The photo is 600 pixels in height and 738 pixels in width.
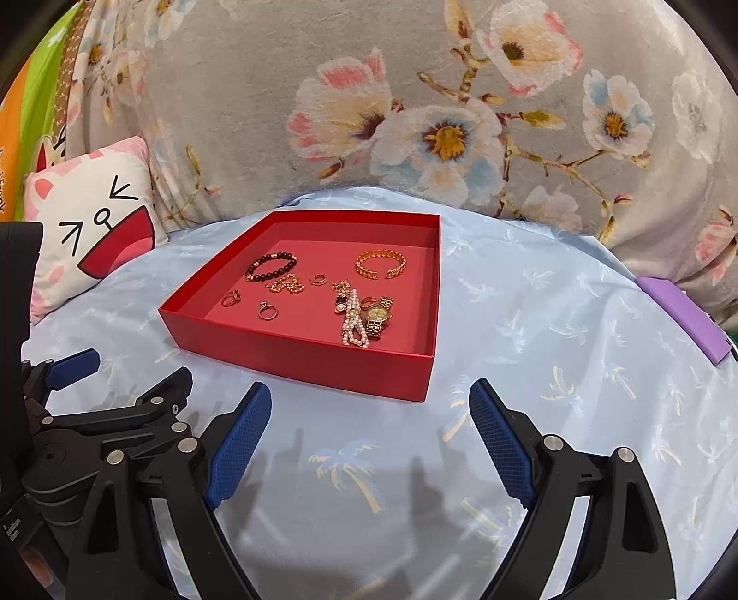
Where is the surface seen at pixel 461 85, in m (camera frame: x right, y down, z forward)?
(0.132, -0.326, 0.303)

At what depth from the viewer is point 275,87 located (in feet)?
1.112

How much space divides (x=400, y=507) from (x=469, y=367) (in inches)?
5.02

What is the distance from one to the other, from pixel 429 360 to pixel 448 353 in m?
0.076

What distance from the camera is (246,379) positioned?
0.688ft

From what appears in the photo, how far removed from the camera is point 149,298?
317mm

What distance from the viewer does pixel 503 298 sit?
0.294 metres

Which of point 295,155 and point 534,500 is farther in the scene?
point 295,155

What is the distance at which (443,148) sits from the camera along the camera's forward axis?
1.258 feet

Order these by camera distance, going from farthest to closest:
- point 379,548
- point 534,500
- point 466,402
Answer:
point 466,402, point 379,548, point 534,500

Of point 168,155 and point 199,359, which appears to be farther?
point 168,155

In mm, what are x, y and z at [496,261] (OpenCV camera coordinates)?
(163, -64, 343)

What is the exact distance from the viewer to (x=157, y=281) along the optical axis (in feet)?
1.168

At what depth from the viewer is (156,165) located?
0.462 meters

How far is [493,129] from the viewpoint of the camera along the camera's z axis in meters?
0.345

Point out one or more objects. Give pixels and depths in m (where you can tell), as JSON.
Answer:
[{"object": "gold chain", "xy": [286, 284]}, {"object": "pearl strand", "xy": [352, 323]}, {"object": "gold bangle", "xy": [382, 267]}, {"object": "cat-face cushion", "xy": [87, 226]}, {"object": "gold watch", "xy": [378, 316], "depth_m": 0.248}, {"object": "grey floral blanket", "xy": [415, 115], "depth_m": 0.357}]

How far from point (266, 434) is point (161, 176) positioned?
2.122 ft

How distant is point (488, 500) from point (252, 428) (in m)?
0.134
